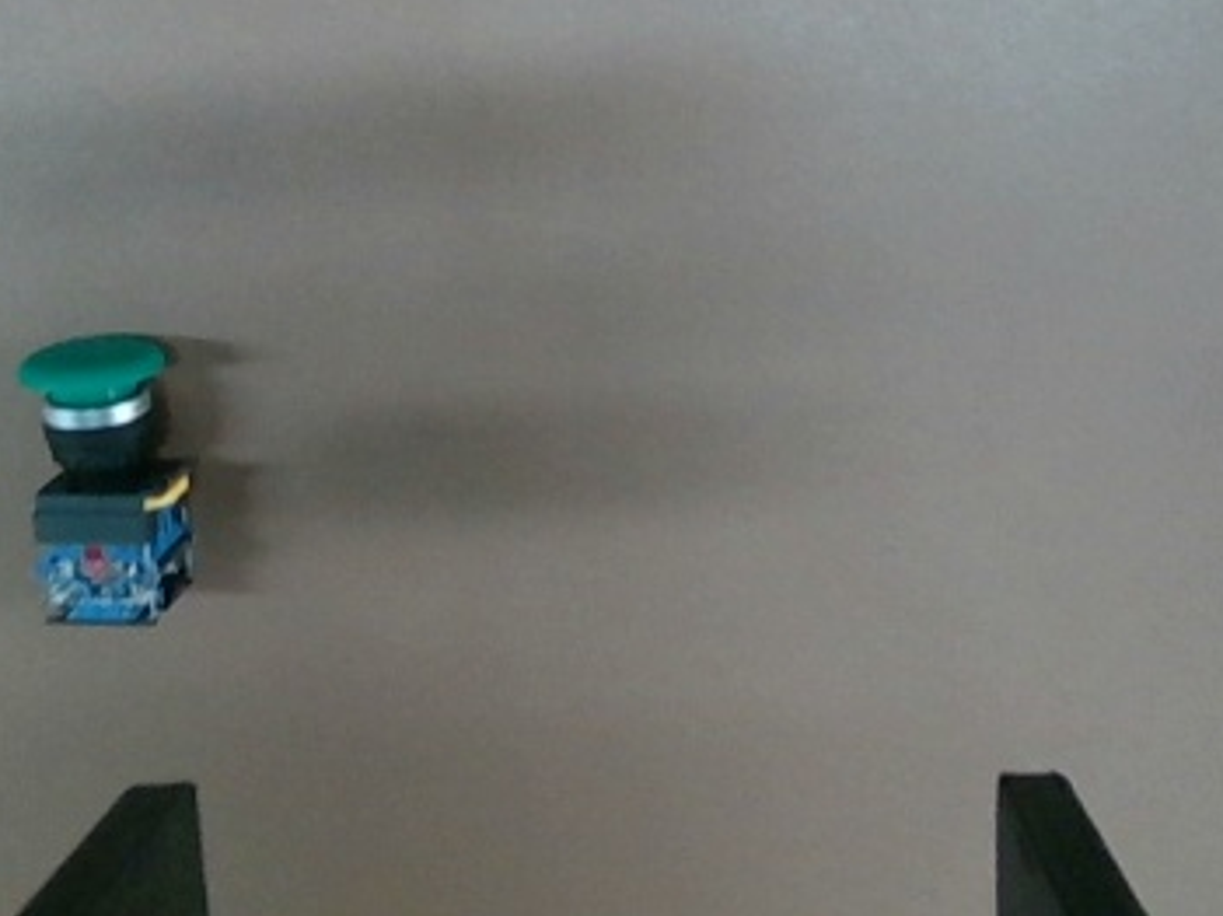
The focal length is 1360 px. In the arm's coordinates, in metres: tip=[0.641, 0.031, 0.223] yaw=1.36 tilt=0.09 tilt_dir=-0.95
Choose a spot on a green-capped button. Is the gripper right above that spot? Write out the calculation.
Green-capped button: at (96, 372)
Going straight down, the gripper lands at: (693, 369)
Offset right in the picture: about -0.162 m
Offset up in the picture: about 0.006 m
Picture right, in the arm's axes = (cos(yaw), sin(yaw)) = (cos(1.36), sin(1.36)) = (0.209, 0.978)
Picture up, in the arm's axes = (-sin(yaw), cos(yaw)) = (-0.978, 0.209)
Move = offset right * picture right + offset up * picture up = -0.162 * (0.209, 0.978) + 0.006 * (-0.978, 0.209) = (-0.040, -0.157) m
Target = tip + move = (0.641, 0.031) + (-0.040, -0.157) = (0.601, -0.126) m
Distance to move = sqrt((-0.040)^2 + (-0.157)^2) = 0.162 m
Lined up (within 0.02 m)? 0.162 >= 0.02, so no
